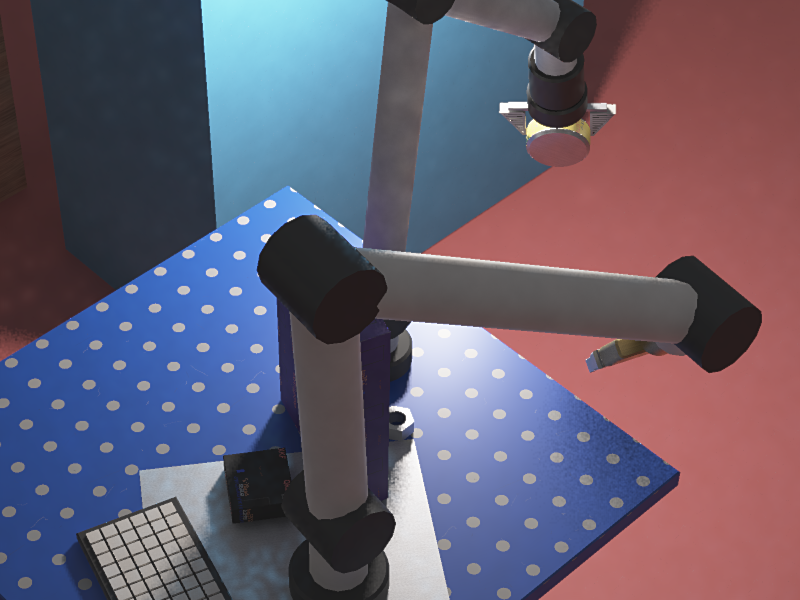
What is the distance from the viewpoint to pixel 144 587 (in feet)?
7.640

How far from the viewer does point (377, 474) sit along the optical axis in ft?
7.899

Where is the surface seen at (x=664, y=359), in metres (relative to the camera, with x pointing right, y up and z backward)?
(0.471, -0.106, -3.534)

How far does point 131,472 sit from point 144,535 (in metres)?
0.117

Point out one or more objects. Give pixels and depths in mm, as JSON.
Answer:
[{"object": "can", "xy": [558, 143], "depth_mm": 2632}, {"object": "nut", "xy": [402, 418], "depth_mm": 2532}]

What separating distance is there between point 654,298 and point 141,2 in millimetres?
1209

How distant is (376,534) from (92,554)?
36.4cm

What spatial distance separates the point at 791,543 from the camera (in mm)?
3246

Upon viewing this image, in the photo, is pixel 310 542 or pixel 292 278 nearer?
pixel 292 278

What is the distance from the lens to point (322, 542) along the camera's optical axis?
2219 millimetres

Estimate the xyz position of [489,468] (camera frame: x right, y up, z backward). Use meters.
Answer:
(0.112, -0.211, -2.488)

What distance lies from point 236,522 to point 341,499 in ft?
0.895

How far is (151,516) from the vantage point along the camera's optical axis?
2403mm

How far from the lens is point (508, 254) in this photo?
3.719m

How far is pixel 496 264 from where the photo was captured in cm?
205.5

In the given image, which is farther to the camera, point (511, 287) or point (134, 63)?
point (134, 63)

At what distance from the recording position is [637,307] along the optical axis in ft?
6.935
